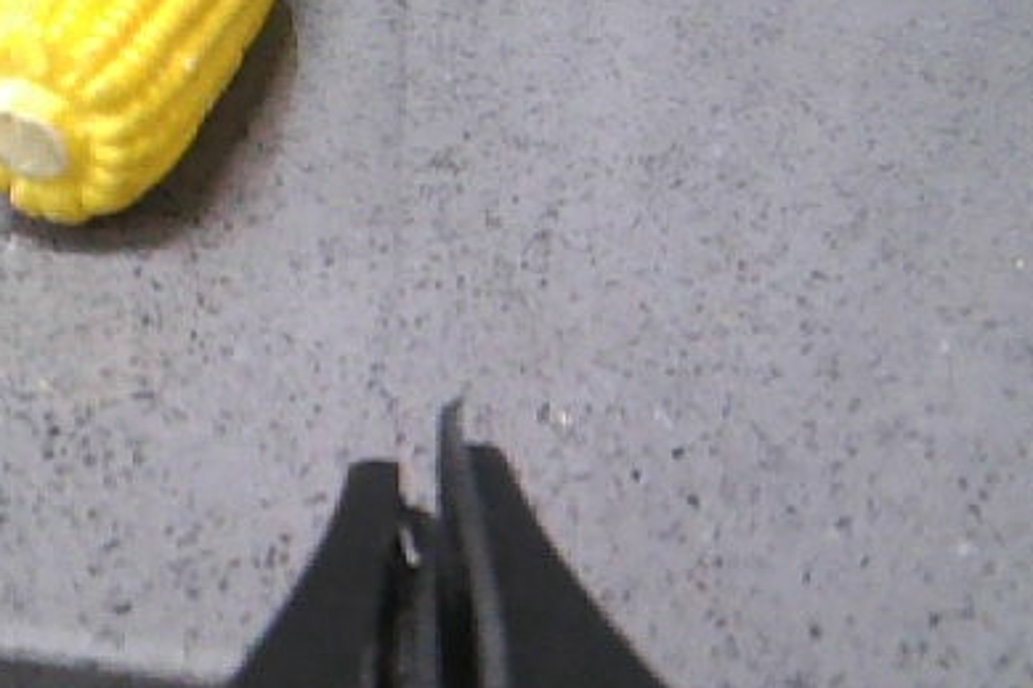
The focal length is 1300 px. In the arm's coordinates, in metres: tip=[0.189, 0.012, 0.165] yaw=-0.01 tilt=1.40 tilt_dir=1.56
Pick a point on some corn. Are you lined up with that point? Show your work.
Corn: at (80, 75)
Where the gripper would land if lowered straight down: below the image
Gap right in the image ≈ -0.066 m
Gap up in the image ≈ 0.144 m
Image right, in the arm's axes = (cos(yaw), sin(yaw)) = (cos(-0.01), sin(-0.01)) = (1.000, -0.010)
Image up, in the arm's axes = (-sin(yaw), cos(yaw)) = (0.010, 1.000)
Move = gap right * image right + gap up * image up = -0.066 * (1.000, -0.010) + 0.144 * (0.010, 1.000) = (-0.065, 0.145) m
New position = tip + move = (0.189, 0.012) + (-0.065, 0.145) = (0.124, 0.157) m
Distance to move = sqrt((-0.065)^2 + 0.145^2) = 0.159 m
Lined up (within 0.02 m)? 0.159 >= 0.02, so no
